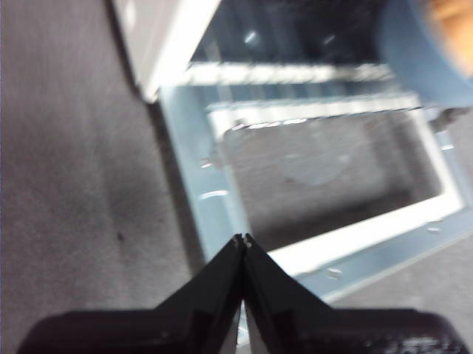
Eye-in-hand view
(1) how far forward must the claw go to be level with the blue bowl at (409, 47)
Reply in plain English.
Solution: Approximately 14 centimeters.
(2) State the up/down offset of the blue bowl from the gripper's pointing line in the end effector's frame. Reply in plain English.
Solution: About 7 centimeters up.
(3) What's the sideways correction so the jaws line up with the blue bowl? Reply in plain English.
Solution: Close to 11 centimeters to the right.
